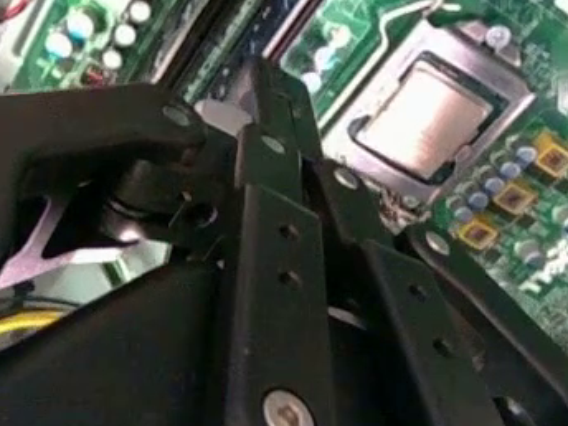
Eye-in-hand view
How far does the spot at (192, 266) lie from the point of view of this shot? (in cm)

9.1 cm

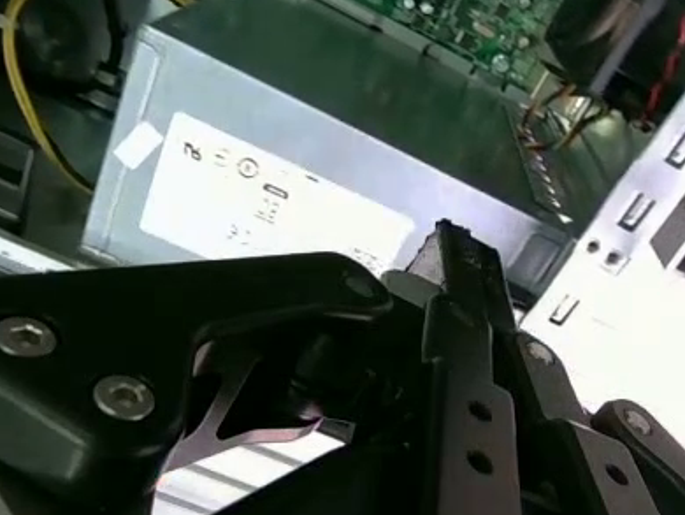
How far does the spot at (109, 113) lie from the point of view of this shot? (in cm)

37.7 cm

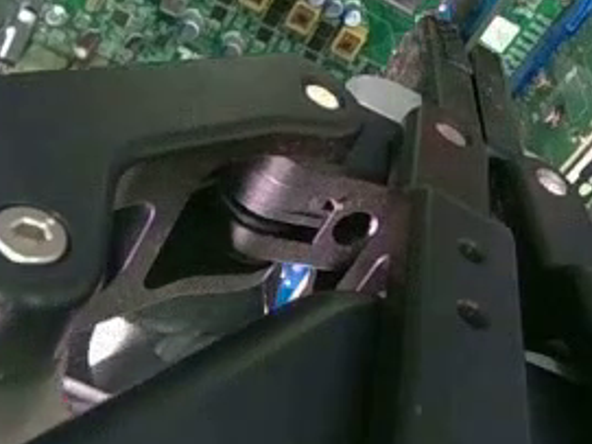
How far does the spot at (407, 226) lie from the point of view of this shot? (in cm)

9.7 cm

